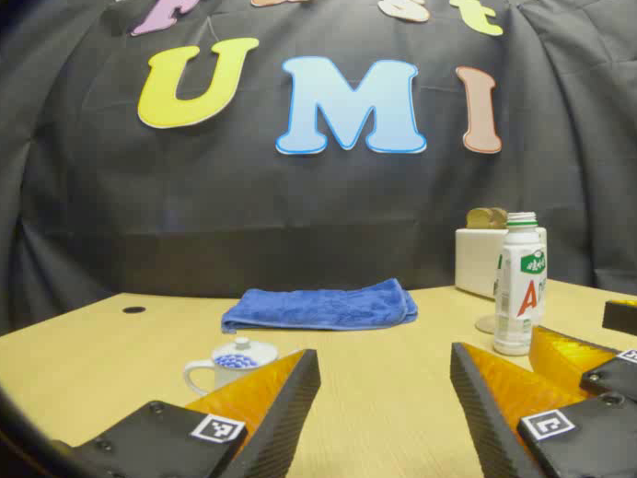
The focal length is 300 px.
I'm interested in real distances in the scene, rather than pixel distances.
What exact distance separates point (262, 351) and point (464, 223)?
0.635 meters

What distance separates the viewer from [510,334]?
0.281 metres

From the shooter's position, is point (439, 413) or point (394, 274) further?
point (394, 274)

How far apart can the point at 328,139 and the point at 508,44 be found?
2.760 feet

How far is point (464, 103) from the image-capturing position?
68.5cm

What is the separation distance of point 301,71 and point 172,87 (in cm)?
38.4

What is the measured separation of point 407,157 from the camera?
0.683 m

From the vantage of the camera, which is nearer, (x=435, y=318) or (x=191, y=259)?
(x=435, y=318)

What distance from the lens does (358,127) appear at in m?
0.676

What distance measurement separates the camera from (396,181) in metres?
0.683

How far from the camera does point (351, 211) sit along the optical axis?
0.685 metres

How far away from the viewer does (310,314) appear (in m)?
0.506

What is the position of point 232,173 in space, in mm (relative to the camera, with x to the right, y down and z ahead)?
(-215, -176, 683)

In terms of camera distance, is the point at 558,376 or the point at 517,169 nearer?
the point at 558,376

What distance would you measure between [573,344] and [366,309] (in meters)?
0.430

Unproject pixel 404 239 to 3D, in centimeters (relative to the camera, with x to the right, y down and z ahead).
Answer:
(20.8, 0.1, 69.0)

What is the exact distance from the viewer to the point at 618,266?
1.514 ft

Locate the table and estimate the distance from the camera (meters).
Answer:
(376, 429), 0.208 meters
